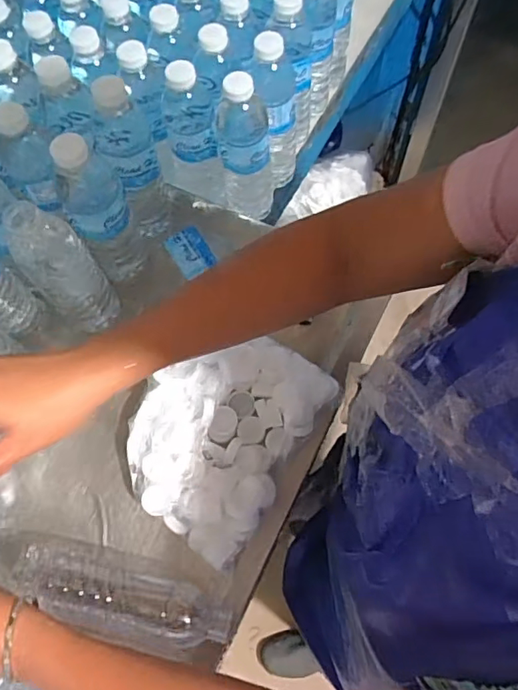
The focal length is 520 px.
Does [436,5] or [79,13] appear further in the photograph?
[436,5]

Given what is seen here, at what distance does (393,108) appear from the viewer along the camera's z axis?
148.9 cm

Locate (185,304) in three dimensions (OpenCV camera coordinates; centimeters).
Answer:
(-5.6, -3.1, 39.4)

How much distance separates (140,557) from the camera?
522mm

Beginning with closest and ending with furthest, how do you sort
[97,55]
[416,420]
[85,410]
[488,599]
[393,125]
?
[488,599]
[416,420]
[85,410]
[97,55]
[393,125]

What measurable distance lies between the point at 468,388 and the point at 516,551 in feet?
0.252

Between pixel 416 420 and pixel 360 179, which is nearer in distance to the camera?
pixel 416 420

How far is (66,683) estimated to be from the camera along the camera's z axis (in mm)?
350

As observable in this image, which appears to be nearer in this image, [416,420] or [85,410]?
[416,420]

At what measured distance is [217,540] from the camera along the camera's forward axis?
50.0 centimetres

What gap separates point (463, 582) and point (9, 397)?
0.976ft

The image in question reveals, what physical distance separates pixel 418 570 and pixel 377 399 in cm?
10.2

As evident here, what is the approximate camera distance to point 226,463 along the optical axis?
0.526 meters

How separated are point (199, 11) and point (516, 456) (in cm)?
61.2

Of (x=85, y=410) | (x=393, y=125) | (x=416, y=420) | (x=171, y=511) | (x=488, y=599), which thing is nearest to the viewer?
(x=488, y=599)

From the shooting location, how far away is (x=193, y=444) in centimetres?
52.6

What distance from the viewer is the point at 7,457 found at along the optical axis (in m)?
0.346

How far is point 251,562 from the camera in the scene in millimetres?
514

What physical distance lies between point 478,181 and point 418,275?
3.63 inches

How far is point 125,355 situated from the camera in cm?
37.7

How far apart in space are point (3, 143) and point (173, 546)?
0.430 meters

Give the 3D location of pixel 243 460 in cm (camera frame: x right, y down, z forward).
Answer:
(-1.6, 11.8, 52.9)

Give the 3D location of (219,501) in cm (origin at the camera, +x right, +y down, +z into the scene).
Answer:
(-3.9, 15.3, 50.7)
